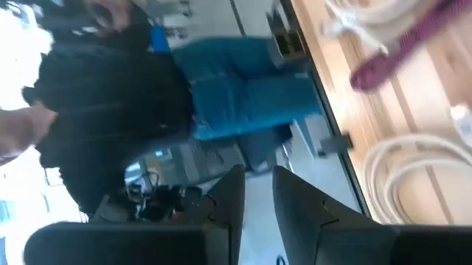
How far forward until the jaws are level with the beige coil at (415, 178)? approximately 140 mm
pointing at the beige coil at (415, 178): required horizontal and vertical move right 193 mm, then down 88 mm
